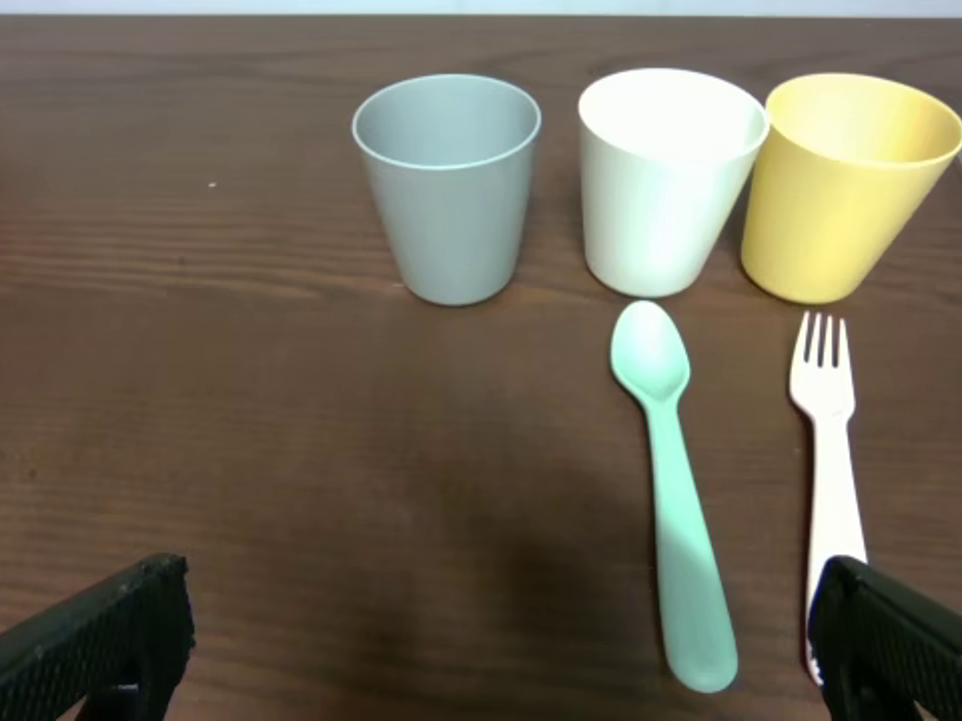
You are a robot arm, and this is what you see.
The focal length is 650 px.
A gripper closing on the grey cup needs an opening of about 7cm.
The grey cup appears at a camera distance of 25cm.
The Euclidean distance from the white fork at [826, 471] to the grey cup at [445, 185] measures 18cm.
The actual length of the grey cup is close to 10cm.
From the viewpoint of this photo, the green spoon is 23cm away.
